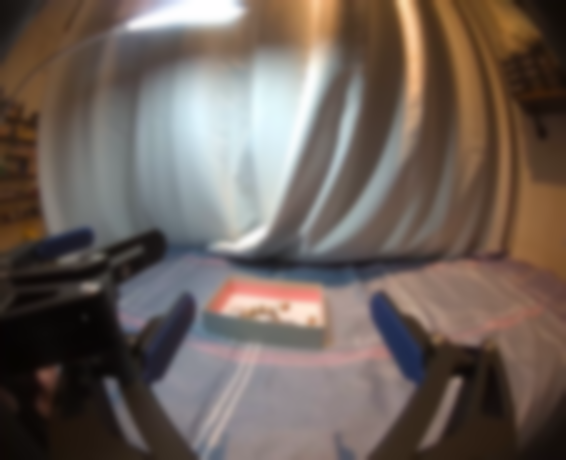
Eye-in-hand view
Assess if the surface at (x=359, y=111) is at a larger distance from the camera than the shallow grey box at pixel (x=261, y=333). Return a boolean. True
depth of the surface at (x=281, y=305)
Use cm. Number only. 43.2
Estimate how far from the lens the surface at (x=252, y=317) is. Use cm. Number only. 34.1
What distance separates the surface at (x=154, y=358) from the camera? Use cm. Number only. 6.1
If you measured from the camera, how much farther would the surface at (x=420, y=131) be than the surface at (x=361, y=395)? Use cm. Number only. 22.4
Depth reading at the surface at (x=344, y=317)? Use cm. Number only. 37.9
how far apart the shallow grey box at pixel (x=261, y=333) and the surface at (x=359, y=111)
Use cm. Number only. 46.0
